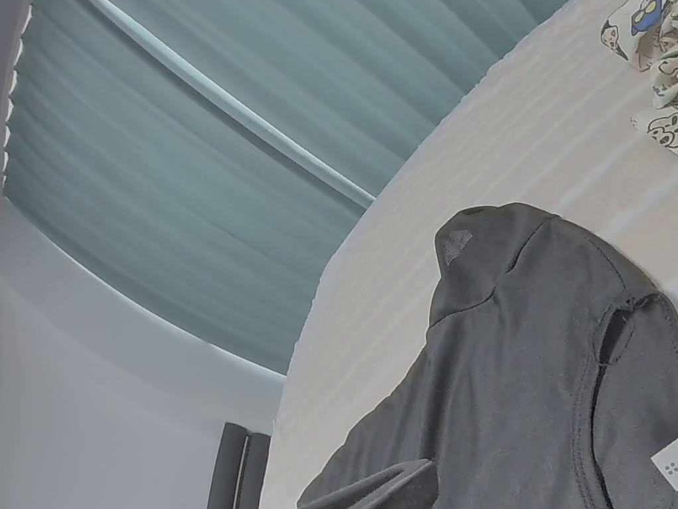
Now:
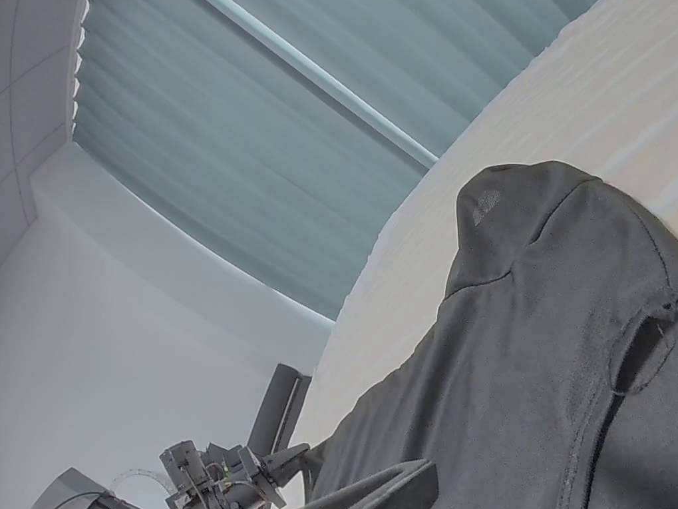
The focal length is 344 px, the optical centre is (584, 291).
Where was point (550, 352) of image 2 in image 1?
[542, 350]
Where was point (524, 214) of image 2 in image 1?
[498, 248]
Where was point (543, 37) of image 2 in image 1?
[468, 72]
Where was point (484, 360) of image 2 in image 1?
[483, 369]
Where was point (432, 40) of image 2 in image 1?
[363, 79]
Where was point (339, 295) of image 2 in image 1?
[284, 344]
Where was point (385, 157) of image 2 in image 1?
[320, 198]
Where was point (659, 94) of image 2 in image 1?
[596, 142]
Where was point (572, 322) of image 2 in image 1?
[556, 326]
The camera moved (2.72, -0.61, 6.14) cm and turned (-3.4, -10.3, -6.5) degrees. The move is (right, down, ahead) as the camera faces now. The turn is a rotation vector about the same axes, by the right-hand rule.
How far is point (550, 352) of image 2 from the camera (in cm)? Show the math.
Match in image 1: (542, 350)
Lens distortion: small
Corrected for the turn = (542, 350) rotated by (3.4, 10.3, 6.5) degrees = (599, 327)
Disparity in x = 599 - 550 = 49 px
Pixels from centre = 599 - 584 = 15 px
Depth = (focal length * move right - pixels from centre * move ahead) / disparity = (344 * 2.72 - 15 * 6.14) / 49 = (935.68 - 92.1) / 49 = 843.58 / 49 = 17.2 cm
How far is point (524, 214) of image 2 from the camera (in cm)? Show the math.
Match in image 1: (498, 248)
Lens distortion: small
Corrected for the turn = (498, 248) rotated by (3.4, 10.3, 6.5) degrees = (567, 223)
Disparity in x = 567 - 524 = 43 px
Pixels from centre = 567 - 584 = -17 px
Depth = (focal length * move right - pixels from centre * move ahead) / disparity = (344 * 2.72 - (-17) * 6.14) / 43 = (935.68 - (-104.38)) / 43 = 1040.06 / 43 = 24.2 cm
